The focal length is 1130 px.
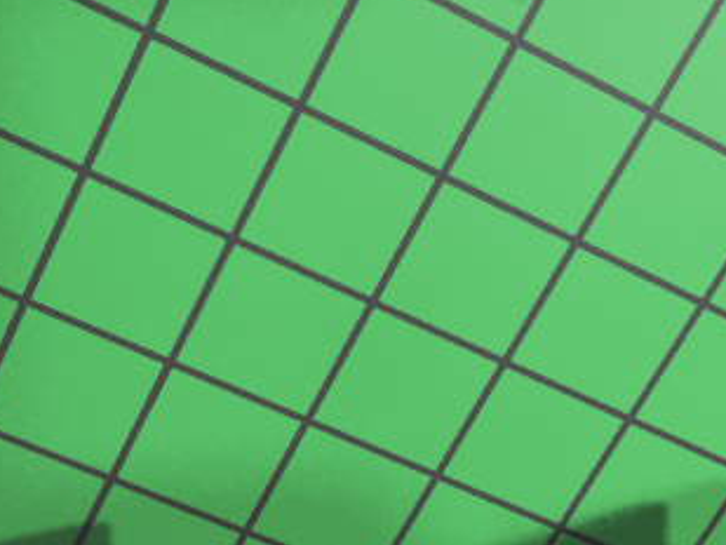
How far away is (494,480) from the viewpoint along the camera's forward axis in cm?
16.1

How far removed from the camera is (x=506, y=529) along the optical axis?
0.538ft

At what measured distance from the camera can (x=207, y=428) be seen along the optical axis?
0.160 m

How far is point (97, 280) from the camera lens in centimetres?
15.2

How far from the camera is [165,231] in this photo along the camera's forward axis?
14.9 centimetres

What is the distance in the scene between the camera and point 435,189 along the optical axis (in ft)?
0.472
